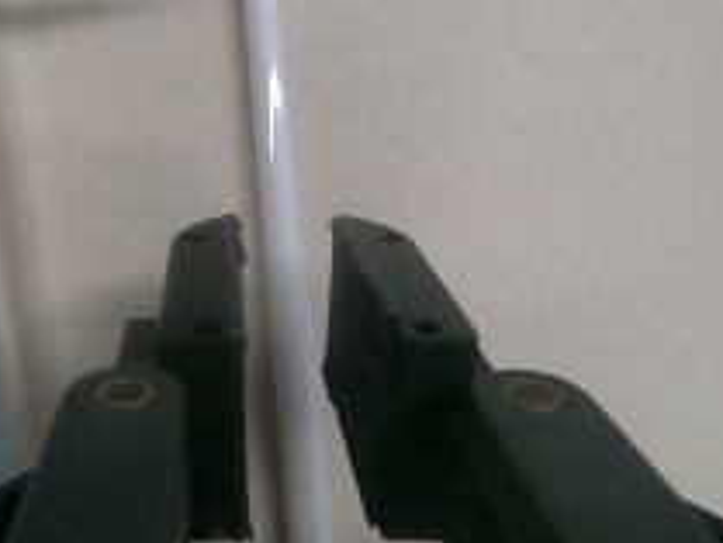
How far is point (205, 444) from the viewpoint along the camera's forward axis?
0.242 feet

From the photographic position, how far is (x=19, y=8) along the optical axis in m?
0.10

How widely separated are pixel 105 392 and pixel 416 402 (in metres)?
0.03

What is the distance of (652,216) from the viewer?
157 millimetres

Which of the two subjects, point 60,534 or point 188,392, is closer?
point 60,534

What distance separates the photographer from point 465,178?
0.14m

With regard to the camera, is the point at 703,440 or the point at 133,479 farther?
the point at 703,440

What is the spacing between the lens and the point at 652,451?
0.16 metres

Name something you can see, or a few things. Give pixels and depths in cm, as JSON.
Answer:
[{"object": "thin white stick", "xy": [278, 164], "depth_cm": 12.2}]

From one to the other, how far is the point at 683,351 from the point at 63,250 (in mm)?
121

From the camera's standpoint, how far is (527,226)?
0.14 m

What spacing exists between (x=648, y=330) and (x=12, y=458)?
0.12m

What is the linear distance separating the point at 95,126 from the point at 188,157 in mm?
15

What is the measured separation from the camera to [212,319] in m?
0.08

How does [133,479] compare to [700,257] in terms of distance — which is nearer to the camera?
[133,479]

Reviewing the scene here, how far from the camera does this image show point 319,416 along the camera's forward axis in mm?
124

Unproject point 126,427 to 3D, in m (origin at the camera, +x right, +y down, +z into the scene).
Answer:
(-0.021, 0.014, 0.064)

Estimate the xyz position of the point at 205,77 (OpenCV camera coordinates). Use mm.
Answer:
(-25, -31, 117)
